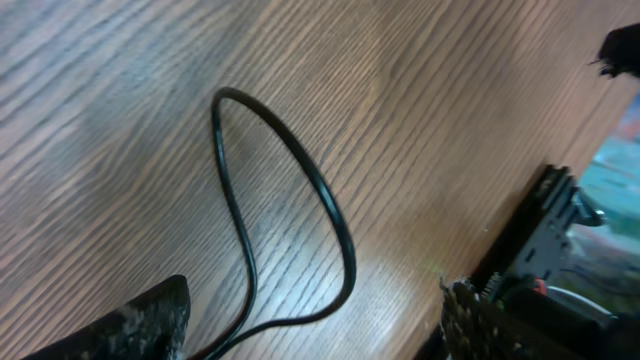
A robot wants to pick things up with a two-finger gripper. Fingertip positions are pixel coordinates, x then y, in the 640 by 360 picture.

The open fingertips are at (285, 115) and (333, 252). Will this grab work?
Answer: No

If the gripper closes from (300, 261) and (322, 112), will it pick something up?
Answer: Yes

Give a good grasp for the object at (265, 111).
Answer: [[309, 250], [352, 224]]

